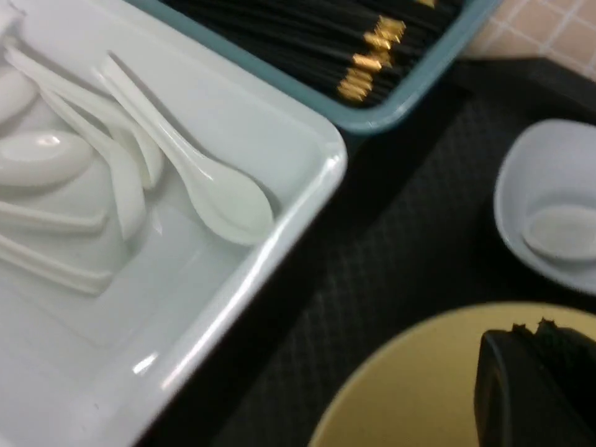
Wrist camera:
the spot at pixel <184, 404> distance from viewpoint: 33.4 cm
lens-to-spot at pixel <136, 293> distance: 36.2 cm
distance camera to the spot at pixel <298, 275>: 37.0 cm
